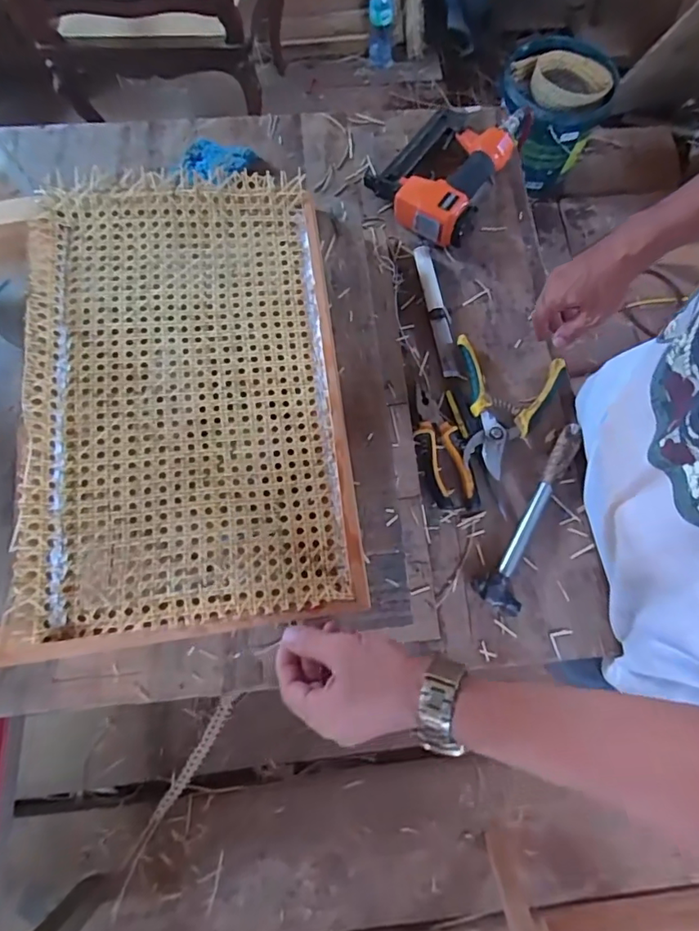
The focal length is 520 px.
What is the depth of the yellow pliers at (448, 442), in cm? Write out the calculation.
Opposite edges: (417, 383), (458, 511)
Actual size across the view ≈ 16.3 cm
Apparent size = √((458 - 417)² + (511 - 383)²) = 134 px
Distance from the camera = focal length × actual size / apparent size = 520 × 16.3 / 134 = 63.3 cm
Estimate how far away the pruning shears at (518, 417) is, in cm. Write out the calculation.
Opposite edges: (460, 334), (499, 480)
Actual size across the view ≈ 18.5 cm
Apparent size = √((499 - 460)² + (480 - 334)²) = 151 px
Distance from the camera = focal length × actual size / apparent size = 520 × 18.5 / 151 = 63.7 cm
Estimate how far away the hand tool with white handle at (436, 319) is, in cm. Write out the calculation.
Opposite edges: (420, 245), (454, 378)
Actual size across the view ≈ 18.2 cm
Apparent size = √((454 - 420)² + (378 - 245)²) = 137 px
Distance from the camera = focal length × actual size / apparent size = 520 × 18.2 / 137 = 69.1 cm
